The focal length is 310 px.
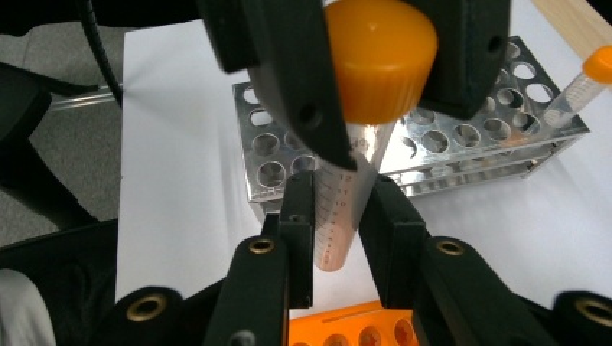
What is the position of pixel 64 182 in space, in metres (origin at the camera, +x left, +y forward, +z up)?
(0.810, 1.044, -0.032)

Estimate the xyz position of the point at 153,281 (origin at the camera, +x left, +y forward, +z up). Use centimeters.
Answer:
(12.3, 25.3, -8.9)

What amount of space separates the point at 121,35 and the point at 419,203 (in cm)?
154.1

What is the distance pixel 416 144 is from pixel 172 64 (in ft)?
0.946

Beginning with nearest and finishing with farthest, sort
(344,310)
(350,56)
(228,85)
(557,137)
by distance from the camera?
(350,56)
(344,310)
(557,137)
(228,85)

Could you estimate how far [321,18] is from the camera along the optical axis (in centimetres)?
3.9

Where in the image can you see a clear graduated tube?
[345,209]

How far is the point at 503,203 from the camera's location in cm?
27.4

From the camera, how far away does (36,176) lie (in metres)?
0.403

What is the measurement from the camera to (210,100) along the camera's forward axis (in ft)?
1.095

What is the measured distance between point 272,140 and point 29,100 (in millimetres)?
248

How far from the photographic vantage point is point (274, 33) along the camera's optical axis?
0.038 meters

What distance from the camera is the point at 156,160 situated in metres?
0.303

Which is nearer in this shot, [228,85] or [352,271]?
[352,271]

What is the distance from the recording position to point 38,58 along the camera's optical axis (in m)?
1.305

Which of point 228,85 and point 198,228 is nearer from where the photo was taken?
point 198,228

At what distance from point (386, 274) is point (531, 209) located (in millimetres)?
263

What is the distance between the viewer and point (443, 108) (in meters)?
0.060
